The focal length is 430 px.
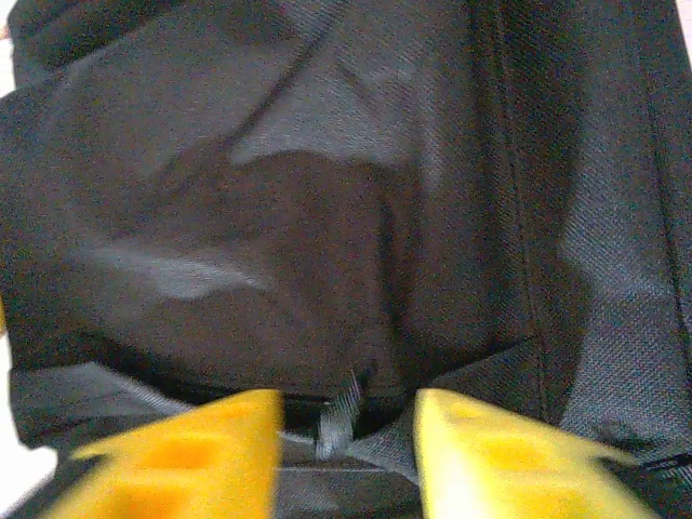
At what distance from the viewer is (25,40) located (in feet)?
0.694

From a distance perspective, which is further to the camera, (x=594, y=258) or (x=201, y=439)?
(x=594, y=258)

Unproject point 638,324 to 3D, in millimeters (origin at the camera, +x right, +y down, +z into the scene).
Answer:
(87, 19, 124)

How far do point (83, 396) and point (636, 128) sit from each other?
0.726 ft

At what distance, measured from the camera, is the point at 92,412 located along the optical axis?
0.582 feet

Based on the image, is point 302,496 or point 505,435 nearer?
point 505,435

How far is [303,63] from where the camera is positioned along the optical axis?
0.141m

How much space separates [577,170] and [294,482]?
0.155 meters

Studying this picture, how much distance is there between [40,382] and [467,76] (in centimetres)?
20.6

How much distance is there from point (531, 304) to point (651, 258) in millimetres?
35

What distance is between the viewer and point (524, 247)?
13.7cm

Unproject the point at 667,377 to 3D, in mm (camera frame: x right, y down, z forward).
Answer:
(93, 34, 120)

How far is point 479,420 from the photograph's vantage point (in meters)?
0.076

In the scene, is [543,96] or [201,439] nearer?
[201,439]

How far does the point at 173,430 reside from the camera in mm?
72

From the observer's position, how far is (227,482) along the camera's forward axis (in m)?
0.061

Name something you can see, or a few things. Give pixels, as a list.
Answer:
- bag [324,215]

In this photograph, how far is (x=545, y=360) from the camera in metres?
0.135
